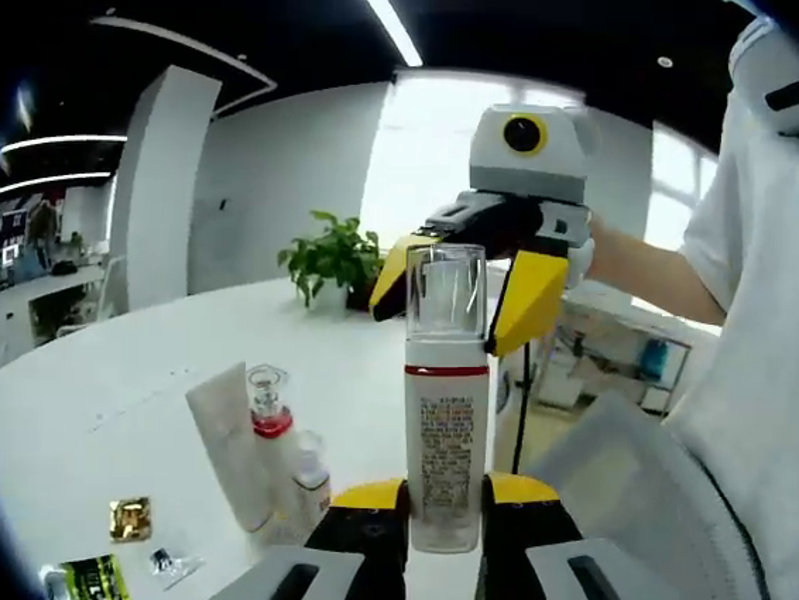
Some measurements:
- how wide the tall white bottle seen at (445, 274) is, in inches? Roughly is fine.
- 1in
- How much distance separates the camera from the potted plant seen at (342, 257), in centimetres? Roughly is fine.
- 92cm
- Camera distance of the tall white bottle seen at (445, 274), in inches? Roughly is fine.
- 4in
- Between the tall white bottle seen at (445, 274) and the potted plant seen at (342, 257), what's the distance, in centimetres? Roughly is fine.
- 91cm
